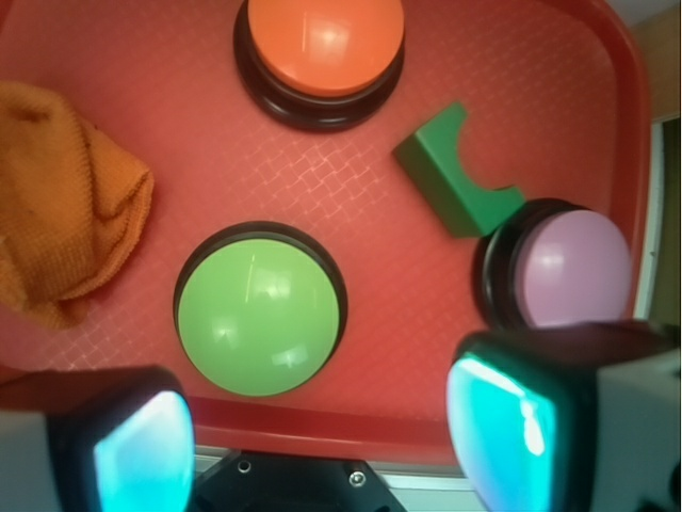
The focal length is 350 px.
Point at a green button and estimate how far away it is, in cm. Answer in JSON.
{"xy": [257, 320], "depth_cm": 14.9}
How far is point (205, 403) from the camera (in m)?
0.179
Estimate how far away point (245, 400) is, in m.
0.184
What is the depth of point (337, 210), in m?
0.185
